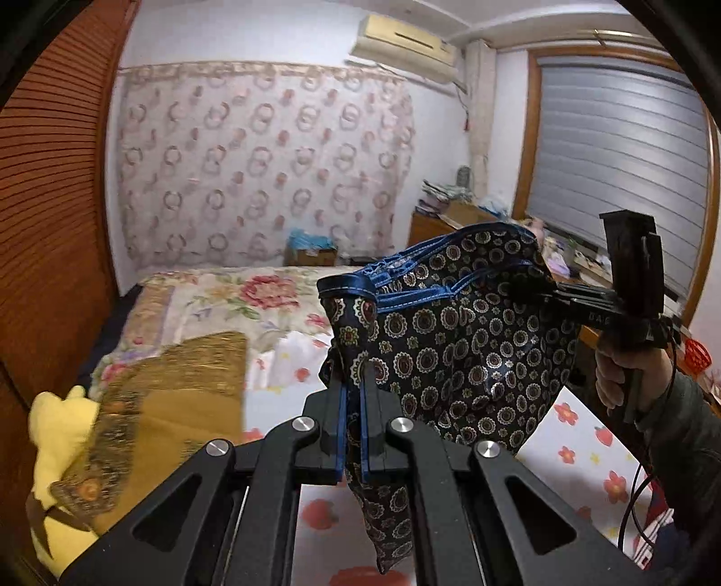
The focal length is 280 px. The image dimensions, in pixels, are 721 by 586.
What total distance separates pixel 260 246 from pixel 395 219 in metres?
1.06

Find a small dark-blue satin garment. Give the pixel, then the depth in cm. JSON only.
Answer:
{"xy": [455, 342], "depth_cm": 15.5}

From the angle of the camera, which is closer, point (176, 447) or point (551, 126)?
point (176, 447)

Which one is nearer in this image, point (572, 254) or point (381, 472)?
point (381, 472)

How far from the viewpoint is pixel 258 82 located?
1313mm

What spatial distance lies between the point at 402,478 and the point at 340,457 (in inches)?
0.71

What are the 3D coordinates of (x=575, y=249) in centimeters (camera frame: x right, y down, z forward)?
(132.5, -32.6, 125.8)

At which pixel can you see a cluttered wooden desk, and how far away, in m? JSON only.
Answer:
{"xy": [426, 230], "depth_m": 2.060}

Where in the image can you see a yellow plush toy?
(59, 432)

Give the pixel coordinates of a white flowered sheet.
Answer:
(581, 432)

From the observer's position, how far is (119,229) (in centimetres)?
139.6

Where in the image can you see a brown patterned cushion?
(180, 387)

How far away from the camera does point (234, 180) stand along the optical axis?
159.9 centimetres

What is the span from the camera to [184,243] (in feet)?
5.44

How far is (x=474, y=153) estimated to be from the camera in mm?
1801

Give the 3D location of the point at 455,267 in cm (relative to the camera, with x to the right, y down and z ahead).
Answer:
(6.5, -2.3, 17.0)

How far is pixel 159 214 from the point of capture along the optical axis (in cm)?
149.4

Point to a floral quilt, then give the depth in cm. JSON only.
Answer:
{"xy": [235, 297], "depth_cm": 104.9}

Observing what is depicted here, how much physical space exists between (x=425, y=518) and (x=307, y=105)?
6.679 ft

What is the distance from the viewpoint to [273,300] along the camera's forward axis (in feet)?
3.54

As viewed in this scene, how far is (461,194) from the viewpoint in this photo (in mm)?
1905

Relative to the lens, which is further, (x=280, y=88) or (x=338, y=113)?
(x=338, y=113)

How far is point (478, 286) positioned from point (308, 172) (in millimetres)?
1855
